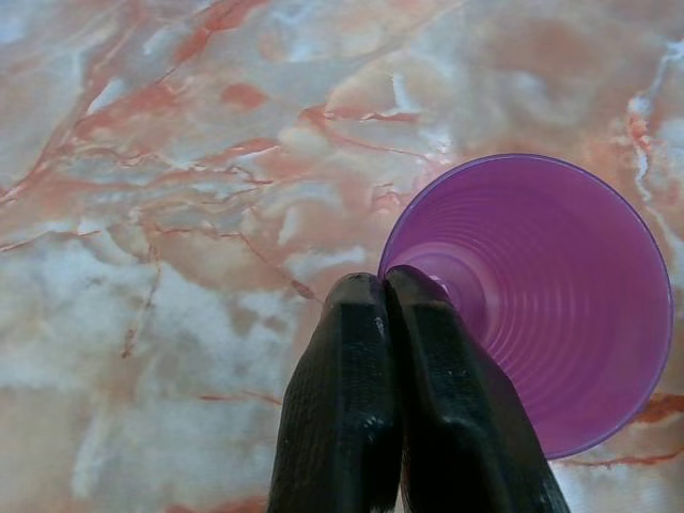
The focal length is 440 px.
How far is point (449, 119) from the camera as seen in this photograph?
242 millimetres

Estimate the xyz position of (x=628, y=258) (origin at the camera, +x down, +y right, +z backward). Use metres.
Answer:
(0.000, 0.081, -0.118)

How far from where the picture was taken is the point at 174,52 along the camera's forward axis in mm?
274

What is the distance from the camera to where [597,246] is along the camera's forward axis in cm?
12.6

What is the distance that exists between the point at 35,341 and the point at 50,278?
31 mm

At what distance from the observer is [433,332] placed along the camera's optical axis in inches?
2.76

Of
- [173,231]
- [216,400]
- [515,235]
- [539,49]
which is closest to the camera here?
[515,235]

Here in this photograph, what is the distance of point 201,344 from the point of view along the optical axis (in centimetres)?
19.3

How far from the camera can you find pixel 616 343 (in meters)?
0.12

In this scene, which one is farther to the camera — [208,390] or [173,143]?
[173,143]

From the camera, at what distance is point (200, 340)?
19.4 cm

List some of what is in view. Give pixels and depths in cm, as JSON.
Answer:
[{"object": "cup", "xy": [545, 299], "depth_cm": 15.1}]

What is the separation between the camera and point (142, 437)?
0.18 m

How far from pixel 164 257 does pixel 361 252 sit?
3.82 inches

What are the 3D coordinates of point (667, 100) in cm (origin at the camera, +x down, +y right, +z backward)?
(-9.0, 18.8, -24.3)

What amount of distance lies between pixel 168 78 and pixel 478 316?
22.9 centimetres

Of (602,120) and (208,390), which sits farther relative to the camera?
(602,120)
